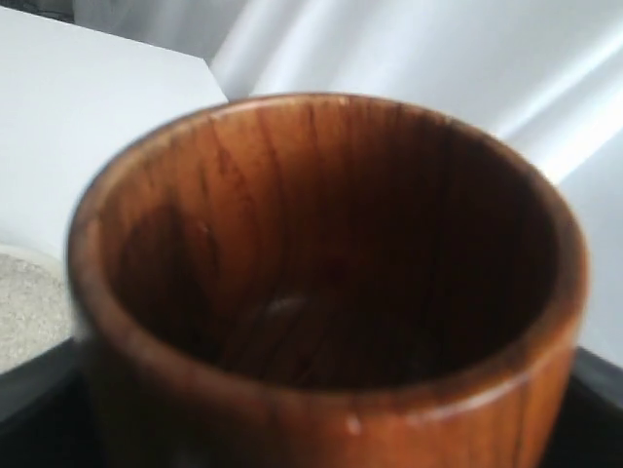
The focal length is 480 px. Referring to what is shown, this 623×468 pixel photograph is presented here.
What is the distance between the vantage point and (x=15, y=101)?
0.56 metres

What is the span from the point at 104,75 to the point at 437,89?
0.46 meters

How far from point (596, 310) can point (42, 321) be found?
1.586 feet

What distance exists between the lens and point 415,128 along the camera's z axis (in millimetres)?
103

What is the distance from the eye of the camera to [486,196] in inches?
3.71

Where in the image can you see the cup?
[322, 244]

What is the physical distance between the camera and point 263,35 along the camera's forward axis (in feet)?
2.84

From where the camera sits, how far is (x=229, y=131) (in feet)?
0.33

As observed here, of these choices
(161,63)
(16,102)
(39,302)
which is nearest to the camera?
(39,302)

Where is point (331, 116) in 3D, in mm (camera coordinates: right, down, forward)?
(5, -22, 106)

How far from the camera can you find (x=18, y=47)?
0.63 meters

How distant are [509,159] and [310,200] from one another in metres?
0.05

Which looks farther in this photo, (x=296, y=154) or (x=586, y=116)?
(x=586, y=116)

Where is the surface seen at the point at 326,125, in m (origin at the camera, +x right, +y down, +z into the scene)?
(0.004, -0.020, 0.107)

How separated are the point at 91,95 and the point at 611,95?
59.5 cm

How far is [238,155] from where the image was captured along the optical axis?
104 millimetres

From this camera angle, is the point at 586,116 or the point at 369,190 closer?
the point at 369,190

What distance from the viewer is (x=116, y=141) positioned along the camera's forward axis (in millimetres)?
601
